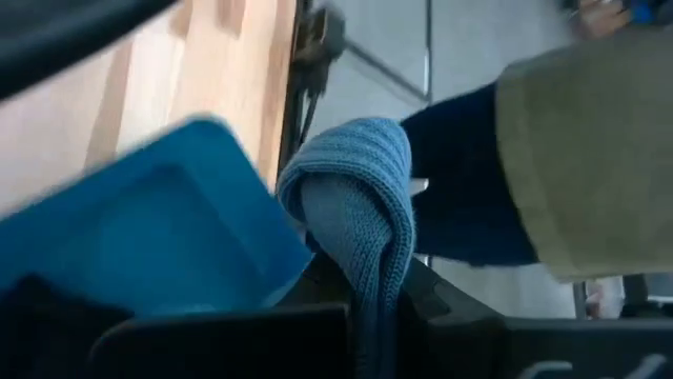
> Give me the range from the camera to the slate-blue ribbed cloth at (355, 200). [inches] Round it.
Depth: 3 inches.
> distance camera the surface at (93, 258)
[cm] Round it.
Looks like 21 centimeters.
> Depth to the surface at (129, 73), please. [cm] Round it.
The camera is 25 centimeters from the surface at (129, 73).
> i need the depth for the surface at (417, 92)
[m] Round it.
Looks like 2.02 meters.
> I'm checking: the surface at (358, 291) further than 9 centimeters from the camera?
no
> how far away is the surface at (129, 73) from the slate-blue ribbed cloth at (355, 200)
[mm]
That's roughly 246 millimeters.
